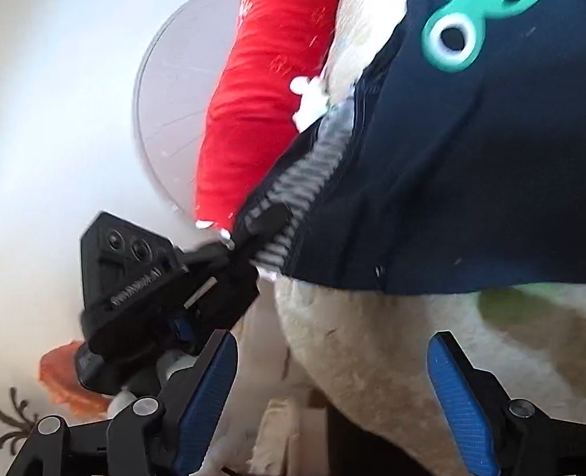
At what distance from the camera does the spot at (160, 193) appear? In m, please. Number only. 1.44
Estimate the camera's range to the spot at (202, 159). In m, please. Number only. 0.64
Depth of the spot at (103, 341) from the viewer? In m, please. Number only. 0.17
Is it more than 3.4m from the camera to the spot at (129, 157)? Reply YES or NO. NO
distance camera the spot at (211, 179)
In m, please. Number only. 0.62
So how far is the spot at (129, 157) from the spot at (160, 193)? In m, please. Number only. 0.22
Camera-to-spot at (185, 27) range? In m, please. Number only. 1.46
